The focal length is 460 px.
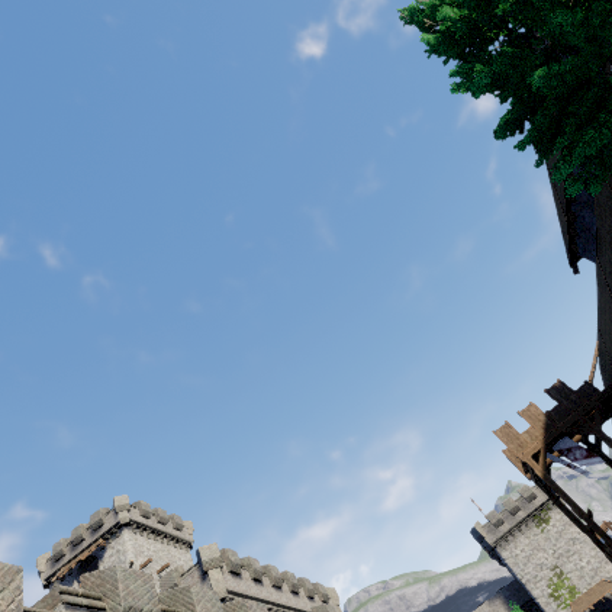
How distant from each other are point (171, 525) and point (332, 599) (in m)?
19.9

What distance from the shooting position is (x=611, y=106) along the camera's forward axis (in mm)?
10015

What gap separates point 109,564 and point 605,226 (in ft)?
160

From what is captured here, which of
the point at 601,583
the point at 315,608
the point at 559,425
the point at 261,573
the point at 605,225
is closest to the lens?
the point at 605,225

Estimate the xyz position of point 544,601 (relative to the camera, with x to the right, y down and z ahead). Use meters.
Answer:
(26.12, 32.40, 45.10)

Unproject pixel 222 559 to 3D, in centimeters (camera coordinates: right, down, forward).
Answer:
(-617, 1917, 3316)

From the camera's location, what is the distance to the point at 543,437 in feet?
80.8

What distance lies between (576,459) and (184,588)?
69.3 ft

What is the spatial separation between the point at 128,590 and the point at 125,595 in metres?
0.19

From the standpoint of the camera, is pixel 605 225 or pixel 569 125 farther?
pixel 605 225

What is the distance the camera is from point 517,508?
51594mm

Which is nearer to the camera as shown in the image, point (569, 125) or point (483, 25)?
point (569, 125)

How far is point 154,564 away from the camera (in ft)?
146

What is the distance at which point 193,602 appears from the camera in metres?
13.5

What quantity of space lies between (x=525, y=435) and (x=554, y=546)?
34.1 metres

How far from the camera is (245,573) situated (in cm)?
3424

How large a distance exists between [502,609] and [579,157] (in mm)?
57034

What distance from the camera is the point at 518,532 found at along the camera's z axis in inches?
1991

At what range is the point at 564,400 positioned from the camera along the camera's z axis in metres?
25.4

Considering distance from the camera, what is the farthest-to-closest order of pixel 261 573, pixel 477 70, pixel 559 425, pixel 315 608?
pixel 261 573, pixel 315 608, pixel 559 425, pixel 477 70

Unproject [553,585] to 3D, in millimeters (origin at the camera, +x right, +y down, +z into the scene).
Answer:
(27313, 30930, 45644)

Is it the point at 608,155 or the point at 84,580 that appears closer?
the point at 608,155

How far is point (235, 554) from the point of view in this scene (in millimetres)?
33991
